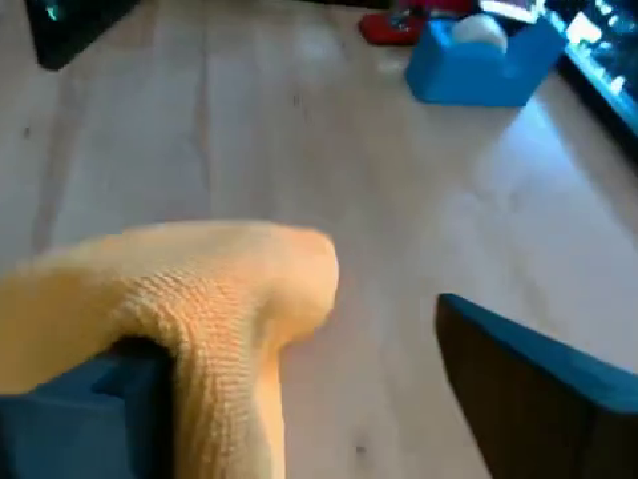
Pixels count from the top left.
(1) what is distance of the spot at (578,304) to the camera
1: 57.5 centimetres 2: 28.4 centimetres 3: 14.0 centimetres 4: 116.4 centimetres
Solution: 2
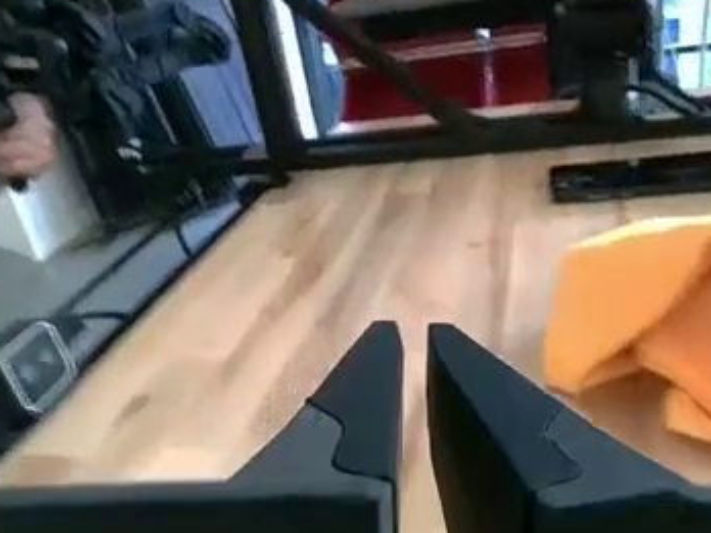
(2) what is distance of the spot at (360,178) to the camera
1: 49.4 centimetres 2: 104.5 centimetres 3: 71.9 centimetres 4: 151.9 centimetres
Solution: 3
